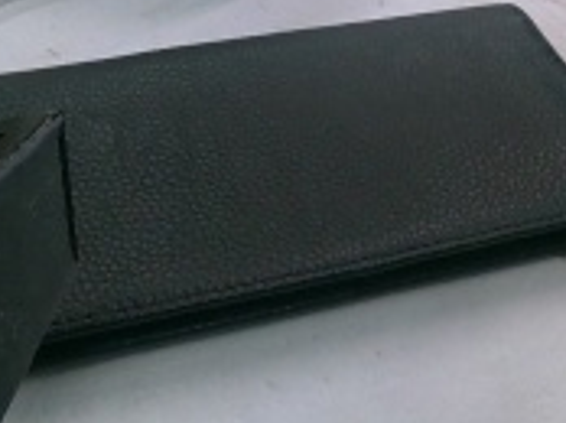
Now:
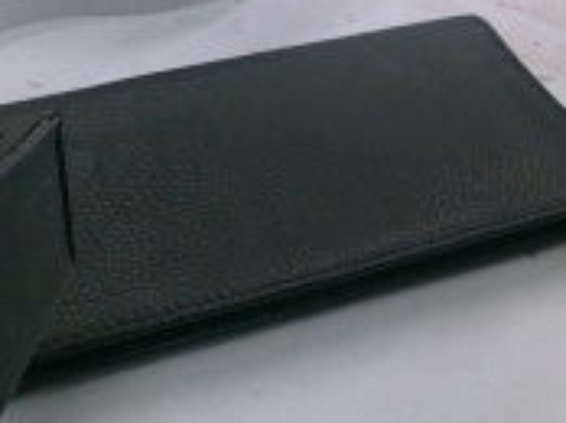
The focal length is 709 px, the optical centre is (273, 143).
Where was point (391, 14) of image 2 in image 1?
[423, 0]
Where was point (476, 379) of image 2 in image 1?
[503, 382]
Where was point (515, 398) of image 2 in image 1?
[544, 405]
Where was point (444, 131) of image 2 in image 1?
[477, 123]
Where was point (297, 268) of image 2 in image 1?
[322, 257]
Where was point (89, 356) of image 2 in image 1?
[102, 337]
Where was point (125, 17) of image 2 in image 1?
out of view
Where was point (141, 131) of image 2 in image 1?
[163, 107]
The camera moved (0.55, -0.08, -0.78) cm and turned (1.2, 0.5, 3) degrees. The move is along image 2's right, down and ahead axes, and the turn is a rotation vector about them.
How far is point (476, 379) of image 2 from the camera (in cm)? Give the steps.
Match in image 1: (503, 382)
Lens distortion: small
With the camera's turn undone = (503, 382) rotated by (-1.2, -0.5, -3) degrees = (510, 386)
Parallax in x = 510 − 476 = 34 px
Pixels from centre = 510 − 273 = 237 px
Depth = (focal length × move right − pixels from centre × move ahead) ÷ parallax = (709 × 0.55 − 237 × (-0.78)) ÷ 34 = (389.95 − (-184.86)) ÷ 34 = 574.81 ÷ 34 = 16.9 cm
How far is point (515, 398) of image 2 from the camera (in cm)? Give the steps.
Match in image 1: (544, 405)
Lens distortion: small
With the camera's turn undone = (544, 405) rotated by (-1.2, -0.5, -3) degrees = (553, 407)
Parallax in x = 553 − 515 = 38 px
Pixels from centre = 553 − 273 = 280 px
Depth = (focal length × move right − pixels from centre × move ahead) ÷ parallax = (709 × 0.55 − 280 × (-0.78)) ÷ 38 = (389.95 − (-218.4)) ÷ 38 = 608.35 ÷ 38 = 16.0 cm
